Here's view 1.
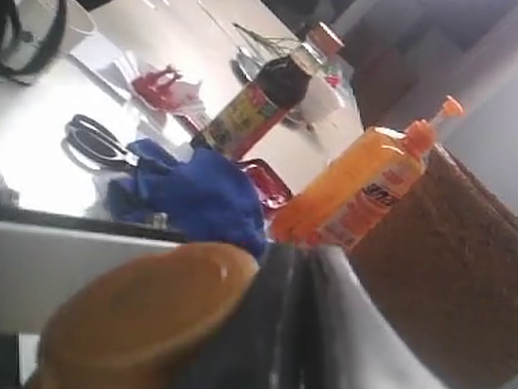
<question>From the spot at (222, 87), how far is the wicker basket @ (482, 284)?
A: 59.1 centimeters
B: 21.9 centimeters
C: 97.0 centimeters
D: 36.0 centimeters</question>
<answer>A</answer>
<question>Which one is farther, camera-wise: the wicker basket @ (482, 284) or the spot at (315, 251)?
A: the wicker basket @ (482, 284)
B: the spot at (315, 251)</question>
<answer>A</answer>
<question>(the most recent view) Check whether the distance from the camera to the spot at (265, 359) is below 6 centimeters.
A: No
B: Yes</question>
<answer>A</answer>
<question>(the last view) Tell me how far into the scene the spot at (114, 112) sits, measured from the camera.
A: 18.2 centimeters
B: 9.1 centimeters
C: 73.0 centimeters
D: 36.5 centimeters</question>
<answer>C</answer>
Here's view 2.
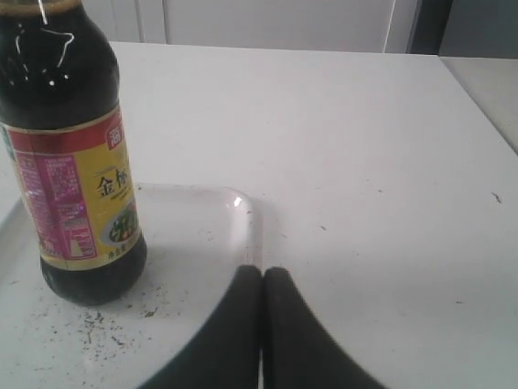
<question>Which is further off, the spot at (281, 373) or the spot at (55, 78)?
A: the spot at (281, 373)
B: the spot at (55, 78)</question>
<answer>B</answer>
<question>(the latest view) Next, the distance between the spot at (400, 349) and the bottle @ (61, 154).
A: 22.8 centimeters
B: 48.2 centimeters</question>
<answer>A</answer>
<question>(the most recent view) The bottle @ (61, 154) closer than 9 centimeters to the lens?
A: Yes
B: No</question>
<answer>B</answer>
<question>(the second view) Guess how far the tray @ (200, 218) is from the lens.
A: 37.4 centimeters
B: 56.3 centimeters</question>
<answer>A</answer>
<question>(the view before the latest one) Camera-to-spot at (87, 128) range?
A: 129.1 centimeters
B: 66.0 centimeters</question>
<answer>B</answer>
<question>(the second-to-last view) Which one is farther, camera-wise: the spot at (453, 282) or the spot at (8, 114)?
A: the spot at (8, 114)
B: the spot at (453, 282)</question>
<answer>B</answer>
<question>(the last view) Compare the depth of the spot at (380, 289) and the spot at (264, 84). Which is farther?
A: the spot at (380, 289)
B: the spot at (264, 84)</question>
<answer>B</answer>
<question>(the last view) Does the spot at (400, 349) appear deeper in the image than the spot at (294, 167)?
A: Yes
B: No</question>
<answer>B</answer>
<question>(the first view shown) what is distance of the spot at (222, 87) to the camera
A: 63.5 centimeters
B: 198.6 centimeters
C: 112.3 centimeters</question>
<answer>C</answer>
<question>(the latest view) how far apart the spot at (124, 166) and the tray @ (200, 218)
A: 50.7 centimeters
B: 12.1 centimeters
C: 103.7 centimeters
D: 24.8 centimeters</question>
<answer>B</answer>
